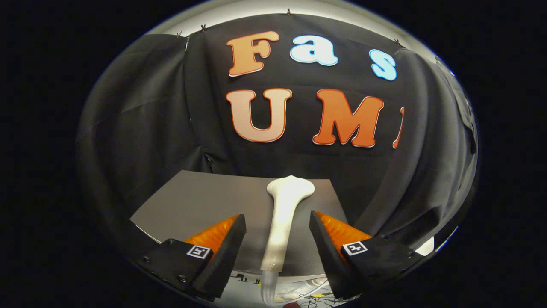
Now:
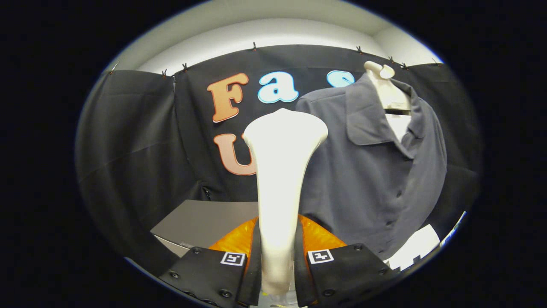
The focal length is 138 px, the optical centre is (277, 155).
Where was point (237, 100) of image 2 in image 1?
[264, 55]
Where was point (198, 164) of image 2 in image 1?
[203, 126]
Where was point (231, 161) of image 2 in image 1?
[245, 123]
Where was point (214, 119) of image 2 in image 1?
[231, 73]
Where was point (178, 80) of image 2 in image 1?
[193, 40]
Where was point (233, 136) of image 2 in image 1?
[252, 92]
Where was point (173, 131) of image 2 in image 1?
[178, 86]
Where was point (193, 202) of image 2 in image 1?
[190, 173]
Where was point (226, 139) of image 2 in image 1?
[242, 96]
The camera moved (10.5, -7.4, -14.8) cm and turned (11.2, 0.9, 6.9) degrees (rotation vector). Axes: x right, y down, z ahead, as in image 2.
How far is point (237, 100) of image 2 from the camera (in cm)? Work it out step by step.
Same point in image 1: (264, 55)
Lens distortion: too large to triangulate
Depth by eye ≈ 77.9 cm
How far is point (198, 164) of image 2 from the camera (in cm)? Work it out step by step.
Same point in image 1: (203, 126)
Lens distortion: too large to triangulate
Depth by eye ≈ 90.2 cm
